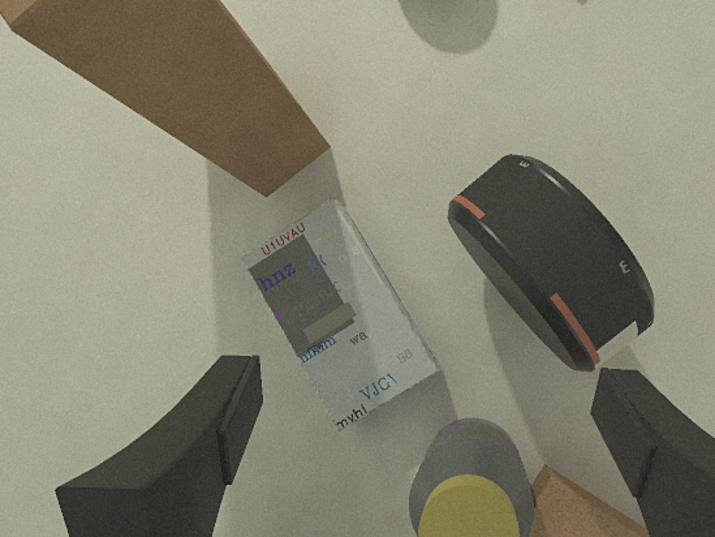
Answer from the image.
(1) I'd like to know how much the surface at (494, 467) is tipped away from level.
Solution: approx. 65°
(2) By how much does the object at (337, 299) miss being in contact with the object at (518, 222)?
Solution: approx. 37 mm
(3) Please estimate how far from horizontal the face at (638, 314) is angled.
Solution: approx. 53°
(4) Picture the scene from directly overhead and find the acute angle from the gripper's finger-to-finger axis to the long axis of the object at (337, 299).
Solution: approx. 57°
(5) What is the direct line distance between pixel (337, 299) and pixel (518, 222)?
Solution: approx. 99 mm
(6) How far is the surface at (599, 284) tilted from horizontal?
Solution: approx. 23°
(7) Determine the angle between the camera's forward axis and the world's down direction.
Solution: approx. 15°
